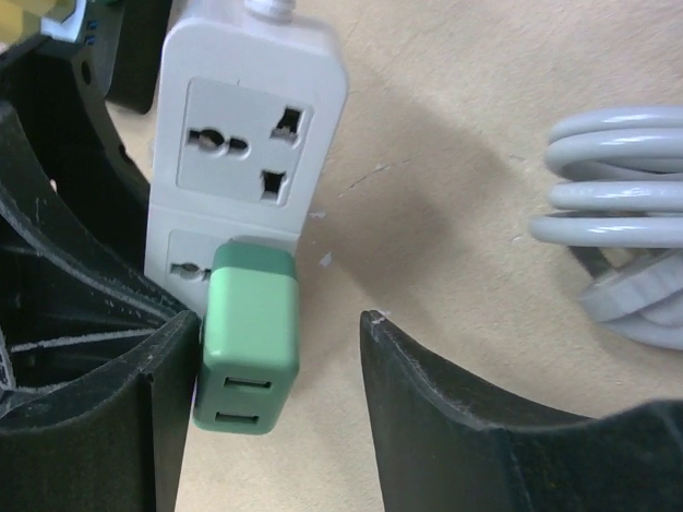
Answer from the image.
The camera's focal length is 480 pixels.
**Question:** Could you estimate how far the green plug at [248, 373] is from the fingertips of the gripper? I need it in cm. Roughly is fine. Reply in plain English.
**Answer:** The separation between the fingertips and the green plug at [248, 373] measures 3 centimetres.

